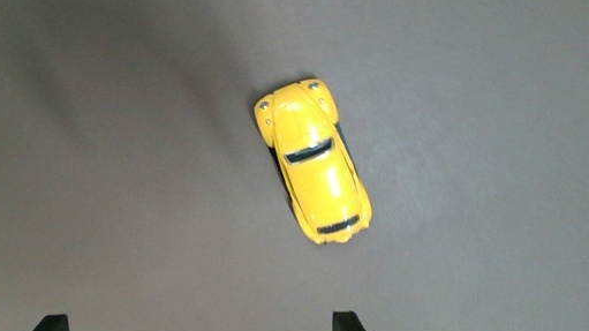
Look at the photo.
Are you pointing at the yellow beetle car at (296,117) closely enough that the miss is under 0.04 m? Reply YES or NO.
NO
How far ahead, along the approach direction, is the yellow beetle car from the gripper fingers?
0.085 m
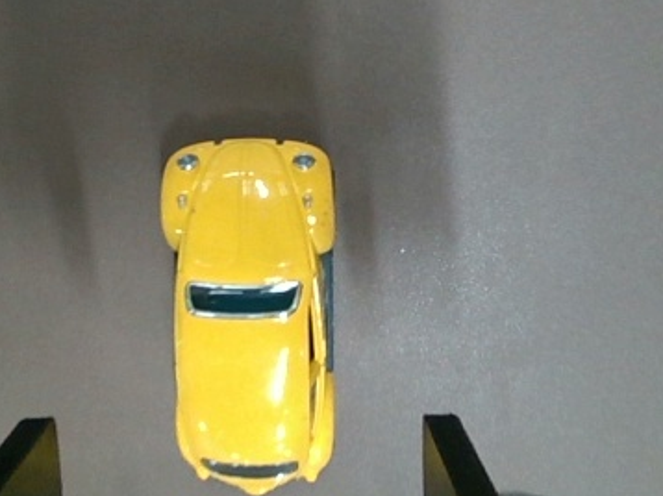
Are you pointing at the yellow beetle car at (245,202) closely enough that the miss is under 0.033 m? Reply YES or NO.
NO
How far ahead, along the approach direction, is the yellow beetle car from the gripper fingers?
0.008 m
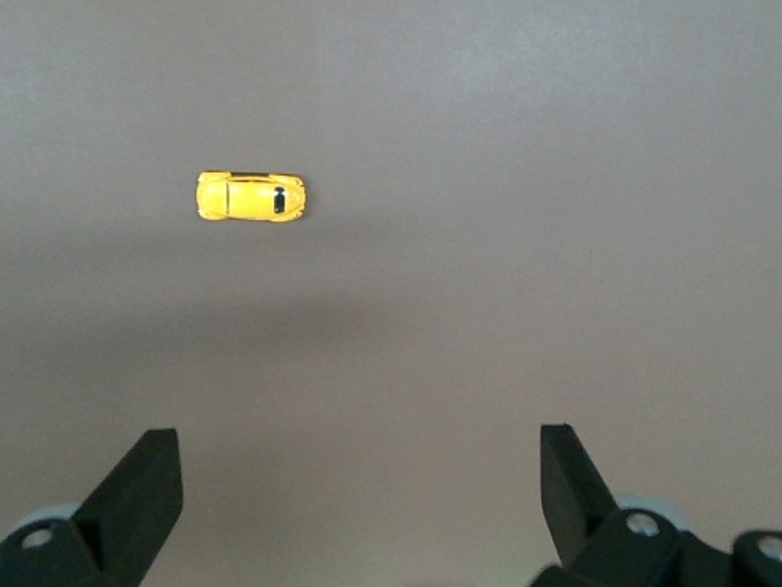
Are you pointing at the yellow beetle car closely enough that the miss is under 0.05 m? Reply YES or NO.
NO
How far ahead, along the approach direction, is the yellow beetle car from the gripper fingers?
0.420 m
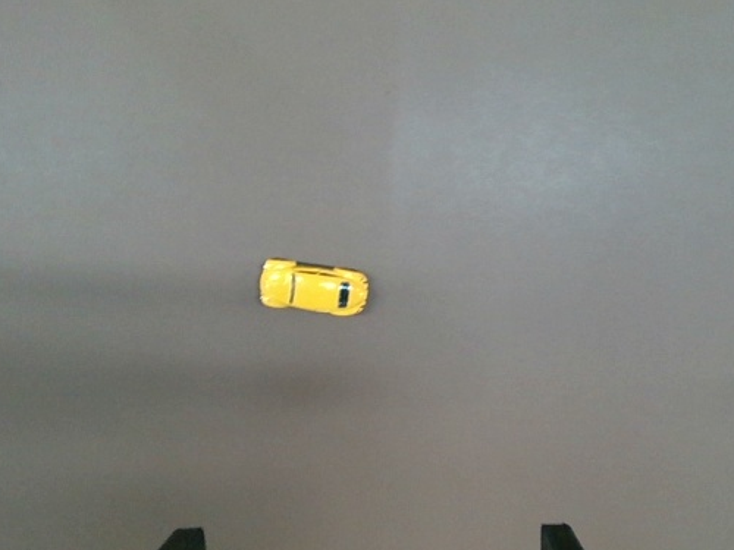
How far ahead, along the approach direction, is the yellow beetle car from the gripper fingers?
0.387 m
